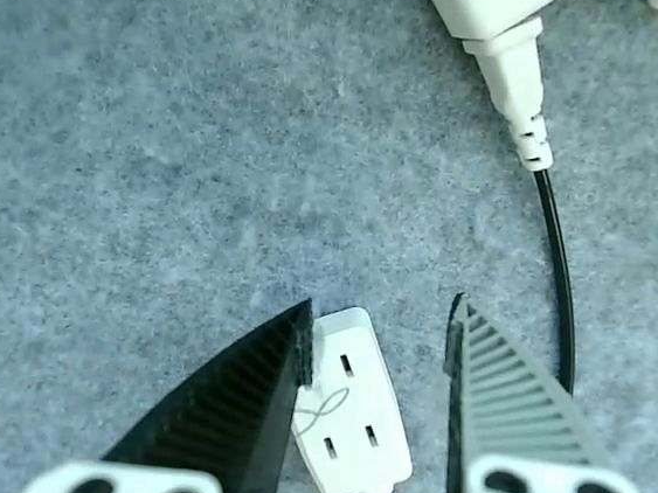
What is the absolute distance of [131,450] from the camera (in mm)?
83

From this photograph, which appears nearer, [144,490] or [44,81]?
[144,490]

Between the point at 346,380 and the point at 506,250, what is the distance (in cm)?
6.1

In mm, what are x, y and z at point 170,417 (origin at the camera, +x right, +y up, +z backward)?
(-27, -29, -91)

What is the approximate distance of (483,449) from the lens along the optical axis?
0.270 feet

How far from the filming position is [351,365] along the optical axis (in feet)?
0.465

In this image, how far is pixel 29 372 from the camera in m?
0.156

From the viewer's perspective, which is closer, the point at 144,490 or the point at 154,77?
the point at 144,490

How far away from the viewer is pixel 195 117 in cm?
14.3

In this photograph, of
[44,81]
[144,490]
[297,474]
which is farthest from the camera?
[297,474]

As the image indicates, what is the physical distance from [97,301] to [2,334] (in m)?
0.028

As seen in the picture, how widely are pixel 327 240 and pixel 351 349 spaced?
0.032 m

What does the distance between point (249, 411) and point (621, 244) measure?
0.411 feet

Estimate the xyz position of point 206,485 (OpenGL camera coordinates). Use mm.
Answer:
(-17, -34, -75)

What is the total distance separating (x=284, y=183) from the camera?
0.148 m

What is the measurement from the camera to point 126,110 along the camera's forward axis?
0.464 feet

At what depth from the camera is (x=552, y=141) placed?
0.151 metres

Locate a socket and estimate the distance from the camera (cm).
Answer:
(352,401), 14.4 cm
